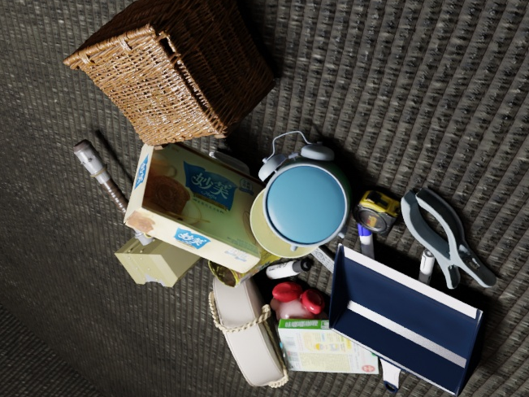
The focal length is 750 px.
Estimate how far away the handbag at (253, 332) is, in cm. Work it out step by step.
Opposite edges: (243, 280), (273, 387)
Physical size ≈ 20.8 cm
Apparent size = √((273 - 243)² + (387 - 280)²) = 111 px
Depth = focal length · physical size / apparent size = 750 · 20.8 / 111 = 140.5 cm
